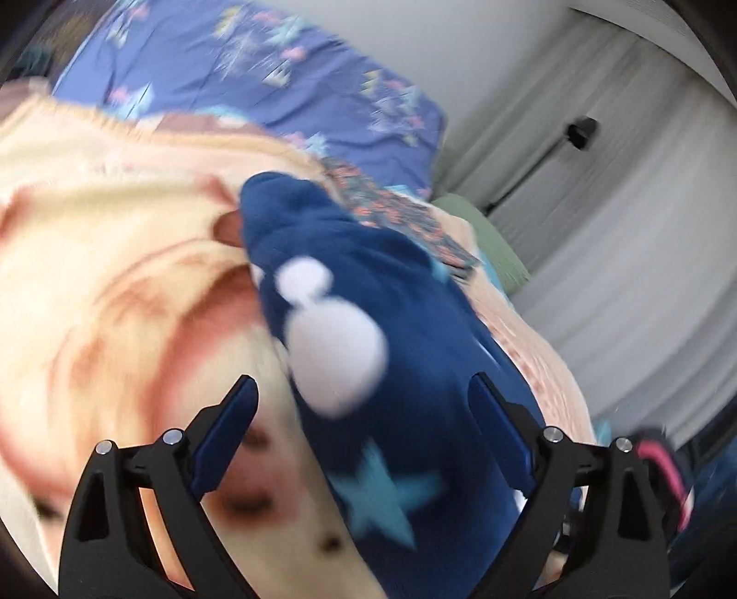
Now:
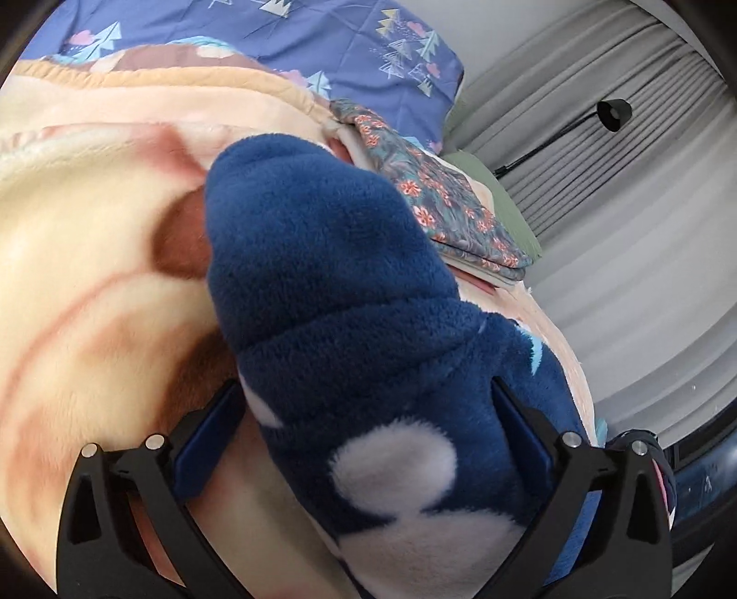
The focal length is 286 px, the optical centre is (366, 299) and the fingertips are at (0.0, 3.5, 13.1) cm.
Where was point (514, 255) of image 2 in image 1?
[459, 257]
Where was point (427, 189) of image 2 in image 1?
[375, 211]
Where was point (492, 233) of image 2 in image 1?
[438, 242]
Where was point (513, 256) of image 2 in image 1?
[458, 258]
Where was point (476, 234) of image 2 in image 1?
[419, 241]
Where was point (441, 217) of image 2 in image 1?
[382, 227]
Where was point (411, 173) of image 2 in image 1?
[366, 202]
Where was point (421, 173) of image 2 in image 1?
[377, 204]
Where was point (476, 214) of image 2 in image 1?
[425, 230]
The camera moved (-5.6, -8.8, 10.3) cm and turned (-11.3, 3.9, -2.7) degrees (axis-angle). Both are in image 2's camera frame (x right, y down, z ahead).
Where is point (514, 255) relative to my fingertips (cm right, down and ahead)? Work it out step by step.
Match in image 1: (459, 257)
Lens distortion: too large to triangulate
Estimated depth ≈ 30.1 cm
Right of the camera ≈ 17.4 cm
Down from the camera ≈ -5.2 cm
From the fingertips = (right, down, depth) − fingertips = (17.4, -5.2, 30.1) − (0.0, 3.5, 13.1) = (17.4, -8.7, 17.0) cm
Between the fingers? no
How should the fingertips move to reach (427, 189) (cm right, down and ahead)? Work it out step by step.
Match in image 1: (375, 211)
Lens distortion: small
Without the rotation = (375, 211) rotated by (11.3, -3.9, 2.7) degrees = (361, 145)
Parallax in x = 361 − 427 = -66 px
Pixels from centre = 361 − 366 = -5 px
Depth = (focal length × move right − pixels from centre × move ahead) ÷ parallax = (286 × (-5.6) − (-5) × 10.3) ÷ (-66) = (-1601.6 − (-51.5)) ÷ (-66) = -1550.1 ÷ (-66) = 23.5 cm
Right of the camera ≈ 5.4 cm
Down from the camera ≈ -9.8 cm
From the fingertips = (right, down, depth) − fingertips = (5.4, -9.8, 23.5) − (0.0, 3.5, 13.1) = (5.4, -13.3, 10.4) cm
Between the fingers? no
